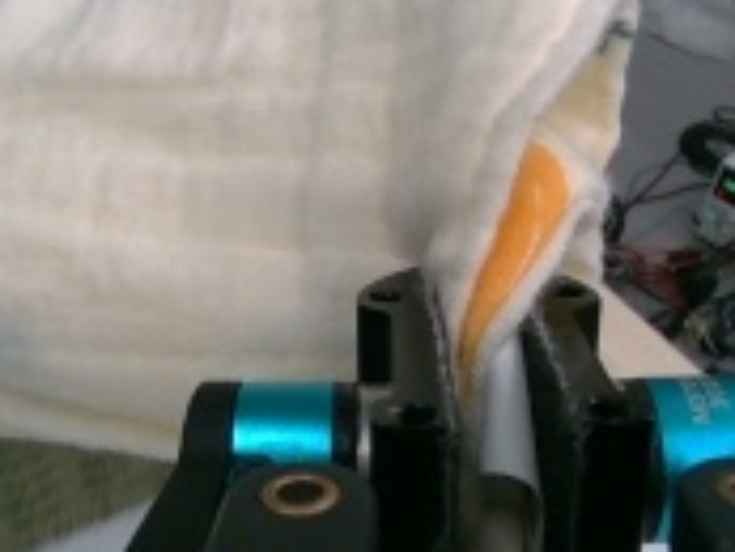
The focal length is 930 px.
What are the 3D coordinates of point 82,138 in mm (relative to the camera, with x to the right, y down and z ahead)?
(-43, -21, 141)

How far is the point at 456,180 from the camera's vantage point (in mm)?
111

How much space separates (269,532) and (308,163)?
0.244 feet

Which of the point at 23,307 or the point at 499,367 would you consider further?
the point at 23,307

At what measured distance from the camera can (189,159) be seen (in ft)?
0.447

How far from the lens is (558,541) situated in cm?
7.9

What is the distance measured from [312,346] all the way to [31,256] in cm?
4.3

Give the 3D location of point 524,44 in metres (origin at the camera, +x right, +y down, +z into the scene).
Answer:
(0.018, -0.027, 0.109)

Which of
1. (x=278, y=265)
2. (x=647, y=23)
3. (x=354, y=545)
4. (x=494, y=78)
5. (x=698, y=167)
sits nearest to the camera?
(x=354, y=545)

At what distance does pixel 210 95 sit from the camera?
137 millimetres

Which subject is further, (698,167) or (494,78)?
(698,167)

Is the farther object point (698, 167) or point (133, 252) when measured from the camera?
point (698, 167)

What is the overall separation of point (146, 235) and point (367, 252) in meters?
0.034

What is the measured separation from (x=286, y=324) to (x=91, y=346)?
0.101 feet

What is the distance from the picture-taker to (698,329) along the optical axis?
1450 millimetres

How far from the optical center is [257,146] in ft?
0.436

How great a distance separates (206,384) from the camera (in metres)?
0.086

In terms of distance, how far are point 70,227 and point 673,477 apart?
9.4 centimetres

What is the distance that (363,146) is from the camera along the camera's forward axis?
12.6 cm

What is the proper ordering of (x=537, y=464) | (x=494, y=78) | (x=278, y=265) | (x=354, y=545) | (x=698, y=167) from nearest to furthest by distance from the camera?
(x=354, y=545), (x=537, y=464), (x=494, y=78), (x=278, y=265), (x=698, y=167)

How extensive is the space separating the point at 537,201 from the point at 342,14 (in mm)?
42

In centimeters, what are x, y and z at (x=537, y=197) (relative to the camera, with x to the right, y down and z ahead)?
(2.0, -0.9, 10.8)

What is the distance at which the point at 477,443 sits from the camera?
91 mm
